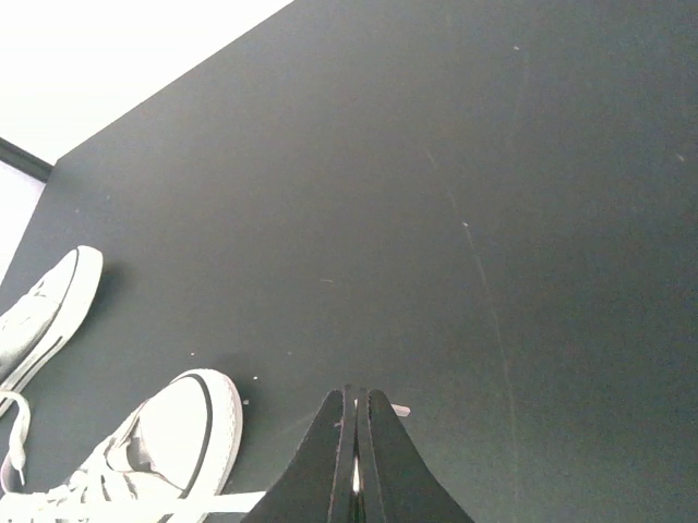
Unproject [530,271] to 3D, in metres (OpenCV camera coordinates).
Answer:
(0.097, 0.005, 0.223)

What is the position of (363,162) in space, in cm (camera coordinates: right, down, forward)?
(1.5, -7.7, 32.8)

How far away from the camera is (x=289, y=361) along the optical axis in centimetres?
28.8

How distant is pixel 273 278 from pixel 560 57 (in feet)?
0.809

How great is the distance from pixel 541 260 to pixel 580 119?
90 millimetres

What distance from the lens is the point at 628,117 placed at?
0.744 feet

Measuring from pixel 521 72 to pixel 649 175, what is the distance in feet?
0.371

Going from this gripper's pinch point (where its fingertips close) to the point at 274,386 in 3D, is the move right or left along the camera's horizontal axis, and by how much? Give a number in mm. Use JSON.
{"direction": "left", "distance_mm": 50}

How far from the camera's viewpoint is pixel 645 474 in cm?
16.5

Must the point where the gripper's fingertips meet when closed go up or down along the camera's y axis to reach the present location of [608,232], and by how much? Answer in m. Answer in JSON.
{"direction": "up", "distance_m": 0.048}

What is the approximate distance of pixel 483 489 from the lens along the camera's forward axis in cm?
19.4

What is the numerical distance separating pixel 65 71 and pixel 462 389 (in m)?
0.735

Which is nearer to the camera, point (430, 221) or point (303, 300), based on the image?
point (430, 221)

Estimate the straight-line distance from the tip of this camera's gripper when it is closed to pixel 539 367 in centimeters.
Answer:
14.0

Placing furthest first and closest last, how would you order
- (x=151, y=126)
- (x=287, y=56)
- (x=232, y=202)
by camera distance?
(x=151, y=126) > (x=287, y=56) > (x=232, y=202)

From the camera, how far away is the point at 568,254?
216mm

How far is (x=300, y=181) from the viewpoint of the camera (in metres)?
0.361

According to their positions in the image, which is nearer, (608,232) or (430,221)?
(608,232)

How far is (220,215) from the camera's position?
409 mm

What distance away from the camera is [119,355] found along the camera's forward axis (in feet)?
1.332

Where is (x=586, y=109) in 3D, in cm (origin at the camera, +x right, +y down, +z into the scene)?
(13.9, -8.8, 24.2)

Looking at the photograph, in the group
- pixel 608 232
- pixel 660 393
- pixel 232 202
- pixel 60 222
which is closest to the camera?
pixel 660 393

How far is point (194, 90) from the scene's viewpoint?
1.868 feet

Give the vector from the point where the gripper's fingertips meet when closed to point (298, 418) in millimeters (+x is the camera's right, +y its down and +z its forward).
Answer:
(-32, 64, 170)

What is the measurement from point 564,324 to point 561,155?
0.324 ft

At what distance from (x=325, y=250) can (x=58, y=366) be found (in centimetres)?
36.0
